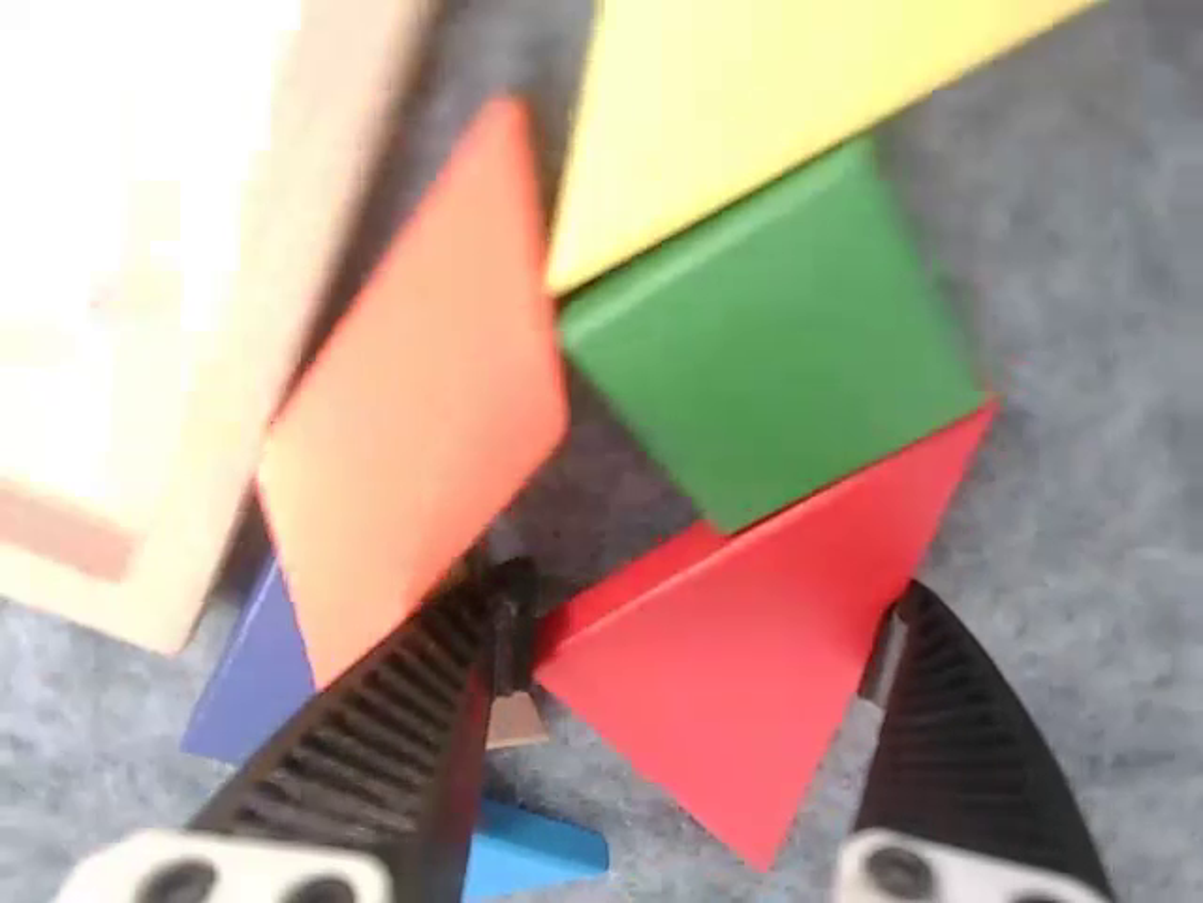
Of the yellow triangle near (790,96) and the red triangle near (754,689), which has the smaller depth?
yellow triangle
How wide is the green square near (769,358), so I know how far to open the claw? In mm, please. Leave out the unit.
33
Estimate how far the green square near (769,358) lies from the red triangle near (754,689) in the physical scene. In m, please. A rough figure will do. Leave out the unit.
0.05
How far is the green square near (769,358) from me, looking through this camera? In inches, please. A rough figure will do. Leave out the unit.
3
